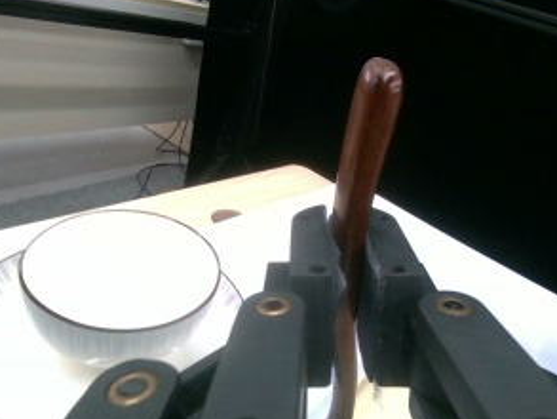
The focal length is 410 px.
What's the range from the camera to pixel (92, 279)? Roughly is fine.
29 centimetres, roughly.
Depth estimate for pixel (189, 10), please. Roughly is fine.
Approximately 160 centimetres.
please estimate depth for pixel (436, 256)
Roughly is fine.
It's roughly 53 centimetres from the lens.
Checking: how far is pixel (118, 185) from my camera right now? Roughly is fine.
I'd estimate 180 centimetres.
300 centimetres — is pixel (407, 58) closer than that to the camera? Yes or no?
yes
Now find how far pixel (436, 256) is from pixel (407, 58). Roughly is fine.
The distance is about 91 centimetres.
